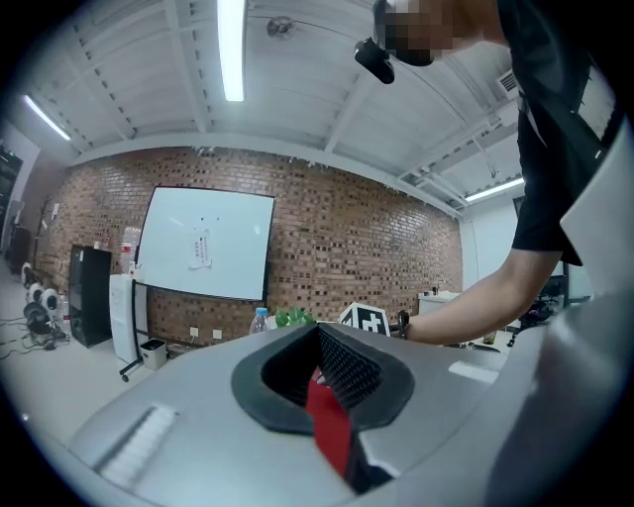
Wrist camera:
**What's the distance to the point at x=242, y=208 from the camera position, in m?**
1.200m

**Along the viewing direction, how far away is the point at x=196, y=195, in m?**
1.084m

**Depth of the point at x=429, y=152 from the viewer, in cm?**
166.9cm

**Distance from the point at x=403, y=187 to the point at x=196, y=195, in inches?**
113.0in

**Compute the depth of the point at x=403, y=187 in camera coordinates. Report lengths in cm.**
223.5cm

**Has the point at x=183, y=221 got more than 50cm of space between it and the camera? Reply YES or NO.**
YES

